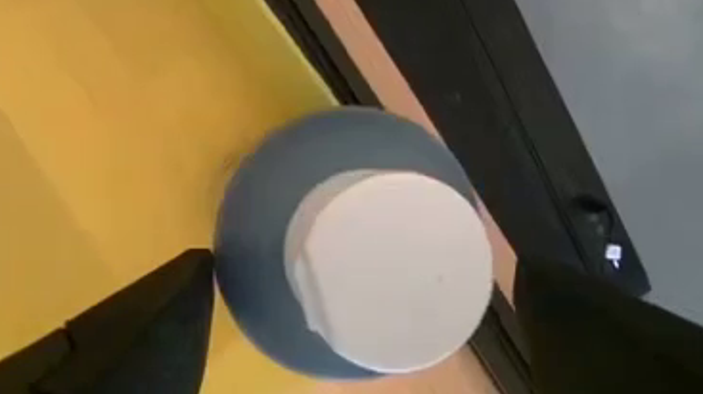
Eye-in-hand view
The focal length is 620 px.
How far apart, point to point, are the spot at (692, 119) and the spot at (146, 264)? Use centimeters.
126.7 cm
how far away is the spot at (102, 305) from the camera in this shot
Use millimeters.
79 mm
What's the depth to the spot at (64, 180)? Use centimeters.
22.9 cm
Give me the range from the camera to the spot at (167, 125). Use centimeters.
23.4 cm
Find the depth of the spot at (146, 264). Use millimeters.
236 mm
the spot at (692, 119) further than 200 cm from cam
No
